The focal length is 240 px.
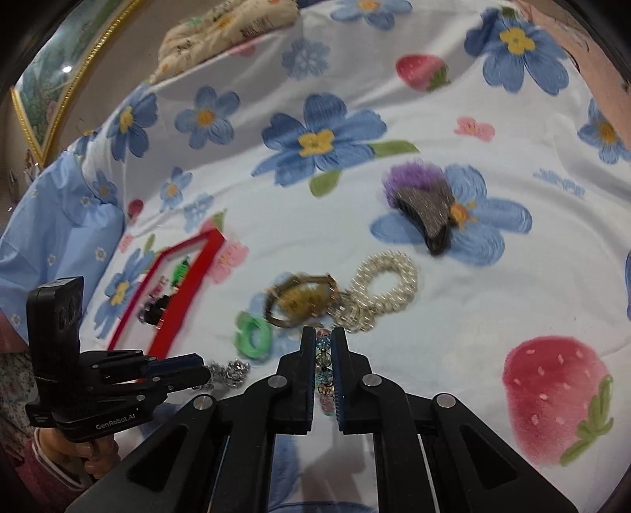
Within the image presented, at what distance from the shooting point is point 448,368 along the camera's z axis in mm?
142

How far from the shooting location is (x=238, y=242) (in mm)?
359

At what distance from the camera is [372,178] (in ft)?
1.071

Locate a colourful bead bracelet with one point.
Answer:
(324, 369)

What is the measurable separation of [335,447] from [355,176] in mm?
332

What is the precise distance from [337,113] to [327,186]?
0.769ft

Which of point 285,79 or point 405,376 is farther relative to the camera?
point 285,79

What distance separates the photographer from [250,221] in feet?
1.233

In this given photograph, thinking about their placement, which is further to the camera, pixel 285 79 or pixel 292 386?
pixel 285 79

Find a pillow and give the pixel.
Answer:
(224, 27)

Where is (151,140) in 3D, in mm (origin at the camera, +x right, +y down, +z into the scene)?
(-473, -364, 482)

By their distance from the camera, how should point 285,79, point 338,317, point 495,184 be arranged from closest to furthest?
point 338,317, point 495,184, point 285,79

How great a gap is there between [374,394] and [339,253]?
7.72 inches

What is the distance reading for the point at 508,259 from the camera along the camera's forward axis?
0.548 ft

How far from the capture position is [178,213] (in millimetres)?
542

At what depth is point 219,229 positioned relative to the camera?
0.412 m

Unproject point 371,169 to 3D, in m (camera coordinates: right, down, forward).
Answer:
(0.077, -0.152, 0.339)

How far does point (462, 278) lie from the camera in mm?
180

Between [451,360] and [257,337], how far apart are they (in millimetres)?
175
